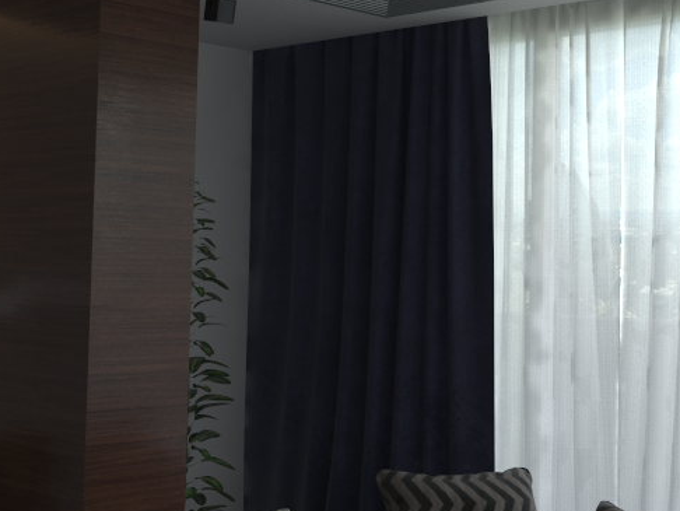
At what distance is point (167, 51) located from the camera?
4777 millimetres

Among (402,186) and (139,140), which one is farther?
(402,186)

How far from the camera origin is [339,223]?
6002 millimetres

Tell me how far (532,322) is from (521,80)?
1055 mm

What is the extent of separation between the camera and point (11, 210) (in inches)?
196

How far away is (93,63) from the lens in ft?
15.1

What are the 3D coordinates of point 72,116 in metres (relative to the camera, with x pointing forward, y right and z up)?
(4.68, -1.00, 0.52)

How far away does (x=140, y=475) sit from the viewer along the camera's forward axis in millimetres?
4731

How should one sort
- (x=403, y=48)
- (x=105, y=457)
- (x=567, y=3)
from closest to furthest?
(x=105, y=457) → (x=567, y=3) → (x=403, y=48)

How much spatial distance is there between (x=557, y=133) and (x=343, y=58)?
1.31 meters

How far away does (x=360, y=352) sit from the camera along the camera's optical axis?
19.3ft

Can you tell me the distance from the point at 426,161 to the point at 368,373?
101 cm

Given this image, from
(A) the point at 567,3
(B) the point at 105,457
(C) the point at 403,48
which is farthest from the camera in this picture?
(C) the point at 403,48

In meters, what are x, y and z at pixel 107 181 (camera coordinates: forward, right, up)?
(4.60, -0.86, 0.28)

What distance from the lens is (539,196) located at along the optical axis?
5210mm

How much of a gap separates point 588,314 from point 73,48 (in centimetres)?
230

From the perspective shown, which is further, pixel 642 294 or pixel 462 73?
pixel 462 73

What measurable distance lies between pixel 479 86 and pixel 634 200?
919 millimetres

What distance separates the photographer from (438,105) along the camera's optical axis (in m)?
5.53

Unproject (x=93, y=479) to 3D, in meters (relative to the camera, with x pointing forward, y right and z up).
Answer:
(4.59, -0.89, -0.81)

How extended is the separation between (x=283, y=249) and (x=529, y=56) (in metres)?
1.73

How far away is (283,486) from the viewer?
6214mm
